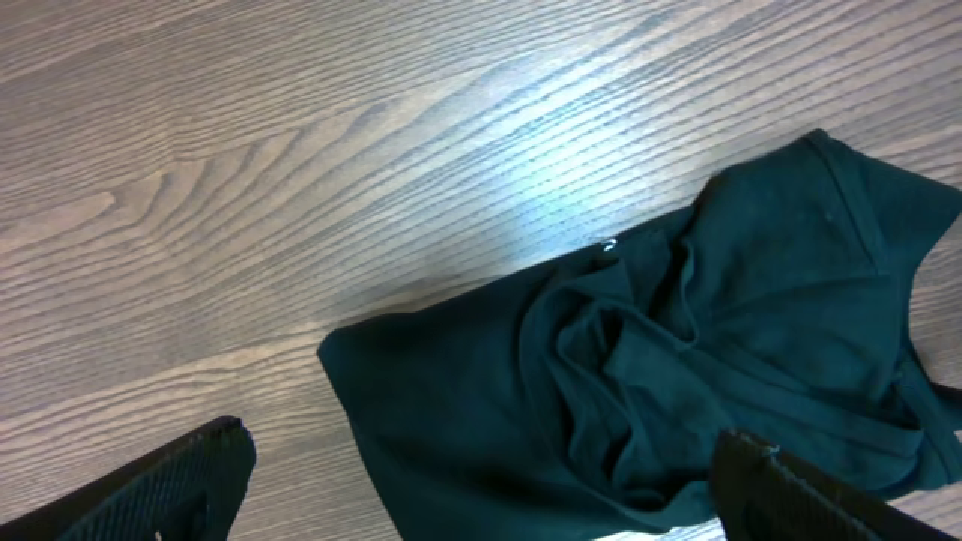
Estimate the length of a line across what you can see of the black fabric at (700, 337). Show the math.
Actual span ≈ 31.8 cm
Endpoints: (337, 392), (906, 306)
Apparent span = sqrt((906 - 337)^2 + (392 - 306)^2) = 575 px
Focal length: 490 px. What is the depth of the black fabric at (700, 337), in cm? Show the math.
Distance from the camera = focal length * actual span / apparent span = 490 * 31.8 / 575 = 27.1 cm
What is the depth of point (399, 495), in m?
0.292
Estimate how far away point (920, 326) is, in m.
0.302
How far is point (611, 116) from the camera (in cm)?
30.2
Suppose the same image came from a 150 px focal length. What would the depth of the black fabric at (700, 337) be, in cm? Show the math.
Distance from the camera = focal length * actual span / apparent span = 150 * 31.8 / 575 = 8.3 cm
